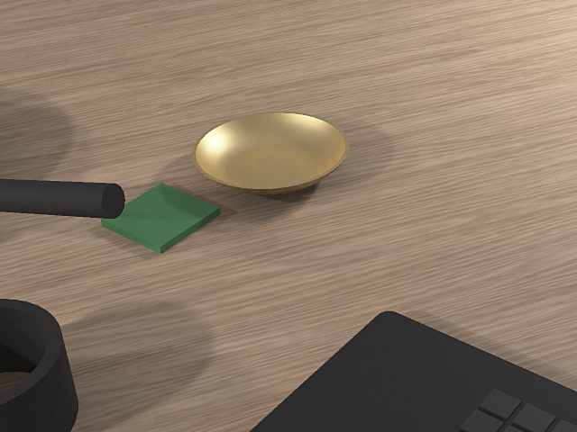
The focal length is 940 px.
(1) depth of point [326, 116] relative to point [118, 206], how much more
Solution: ~21.3 cm
(2) Does the tile at pixel [161, 218] or point [97, 383] sit farther from the camera?
Solution: the tile at pixel [161, 218]
(3) Camera distance of the bowl at pixel [270, 152]?
Solution: ~73.8 cm
(4) How much distance separates the camera from point [239, 72]?
Solution: ~87.6 cm
(5) How far is point [326, 116] to the bowl at pixel [270, 152]?
Solution: ~7.9 cm
(6) Which is closer to the camera if you compare point [428, 415] and point [572, 297]?
Solution: point [428, 415]
(7) How far back from the lens is point [552, 401]?
Solution: ~48.7 cm
